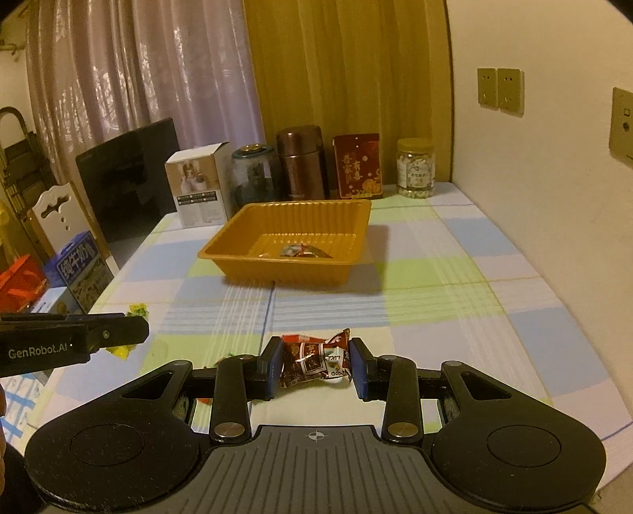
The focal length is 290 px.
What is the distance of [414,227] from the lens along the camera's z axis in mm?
589

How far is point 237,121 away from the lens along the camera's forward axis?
142.5cm

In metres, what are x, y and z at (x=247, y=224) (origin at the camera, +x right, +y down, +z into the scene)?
(-0.145, -0.101, 0.608)

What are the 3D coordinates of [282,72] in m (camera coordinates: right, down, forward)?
(-0.085, -0.495, 0.609)

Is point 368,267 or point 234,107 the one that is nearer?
point 368,267

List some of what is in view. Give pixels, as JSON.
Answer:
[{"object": "dark red wrapped candy", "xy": [315, 358]}]

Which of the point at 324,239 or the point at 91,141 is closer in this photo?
the point at 324,239

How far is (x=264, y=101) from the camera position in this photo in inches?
25.64

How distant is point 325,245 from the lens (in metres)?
0.57

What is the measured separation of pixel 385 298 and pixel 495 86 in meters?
0.49

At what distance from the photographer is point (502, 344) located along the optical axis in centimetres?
32.5

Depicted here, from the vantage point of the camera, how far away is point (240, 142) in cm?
149.4

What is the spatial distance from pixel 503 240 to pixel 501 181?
12.7cm

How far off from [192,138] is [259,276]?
53.99 inches

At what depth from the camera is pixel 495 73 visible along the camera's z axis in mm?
412

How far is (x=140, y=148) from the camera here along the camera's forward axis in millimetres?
762

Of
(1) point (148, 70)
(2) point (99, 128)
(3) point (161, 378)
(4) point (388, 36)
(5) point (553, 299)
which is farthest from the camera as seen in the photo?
(2) point (99, 128)

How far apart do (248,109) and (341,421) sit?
153.4cm
